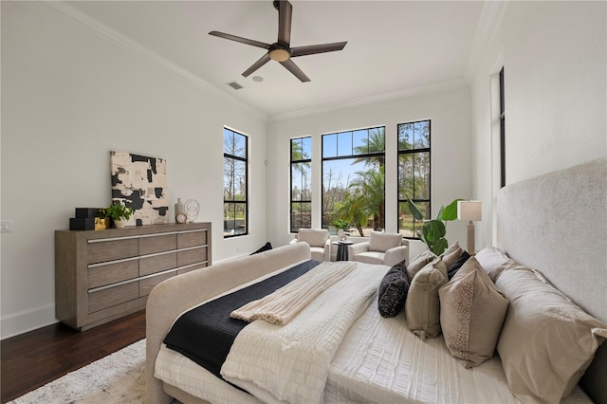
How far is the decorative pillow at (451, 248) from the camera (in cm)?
229.5
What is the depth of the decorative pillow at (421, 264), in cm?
187.8
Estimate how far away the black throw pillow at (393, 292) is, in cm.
160.3
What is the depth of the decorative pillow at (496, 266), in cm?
193.8
